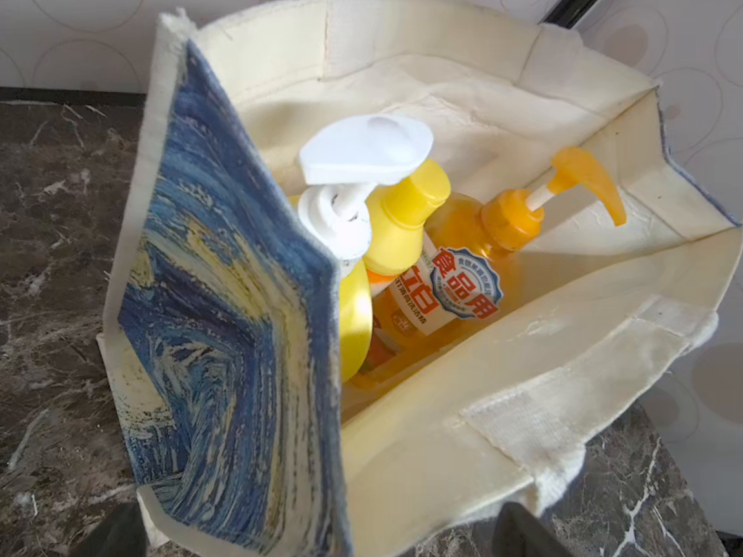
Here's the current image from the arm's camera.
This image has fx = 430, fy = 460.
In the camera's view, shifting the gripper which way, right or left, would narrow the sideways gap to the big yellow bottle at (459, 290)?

right

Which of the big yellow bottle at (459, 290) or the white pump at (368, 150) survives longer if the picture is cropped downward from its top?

the big yellow bottle

